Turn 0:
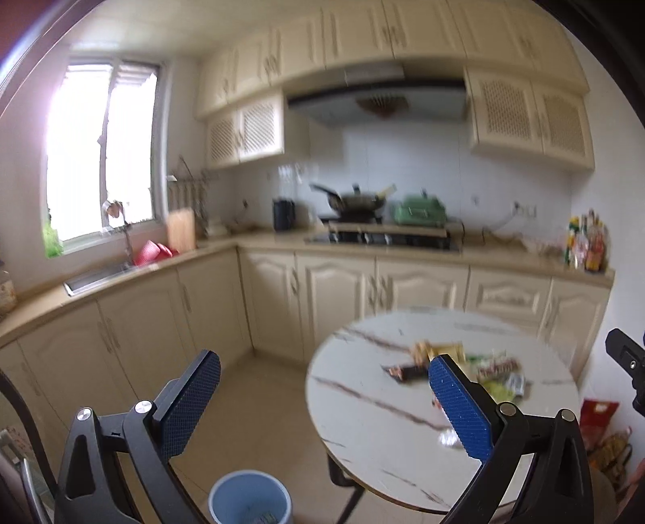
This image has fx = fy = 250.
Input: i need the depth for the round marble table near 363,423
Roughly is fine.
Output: 0.28m
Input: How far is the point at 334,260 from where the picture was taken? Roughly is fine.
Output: 1.15m
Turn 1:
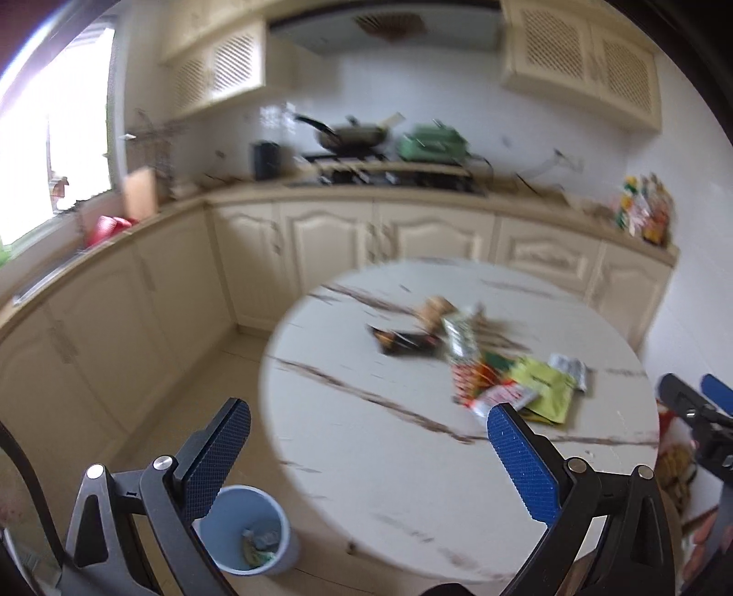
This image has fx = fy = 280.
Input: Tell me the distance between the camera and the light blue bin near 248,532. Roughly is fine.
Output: 0.57m
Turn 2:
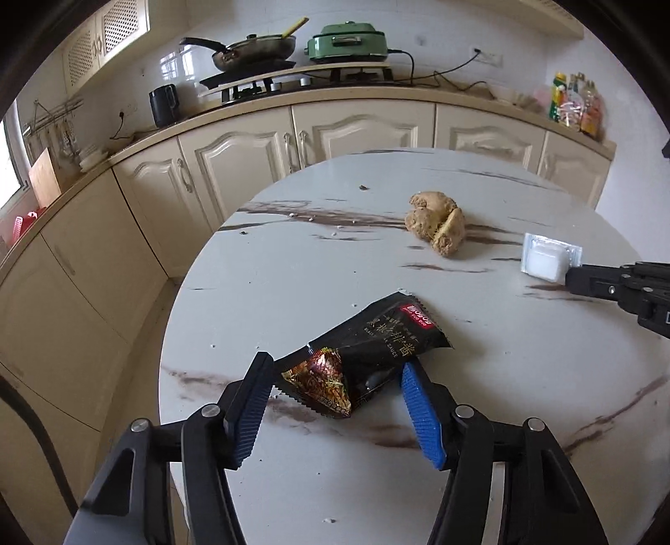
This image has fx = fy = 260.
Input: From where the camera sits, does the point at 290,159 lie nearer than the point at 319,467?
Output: No
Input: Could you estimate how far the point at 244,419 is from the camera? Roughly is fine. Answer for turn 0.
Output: 1.04m
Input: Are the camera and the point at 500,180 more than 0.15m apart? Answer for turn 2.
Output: Yes
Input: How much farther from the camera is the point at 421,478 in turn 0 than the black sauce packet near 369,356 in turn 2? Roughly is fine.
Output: 0.08m
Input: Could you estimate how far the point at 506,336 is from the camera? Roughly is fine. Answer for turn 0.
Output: 0.44m
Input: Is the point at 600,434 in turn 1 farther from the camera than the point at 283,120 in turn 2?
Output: No
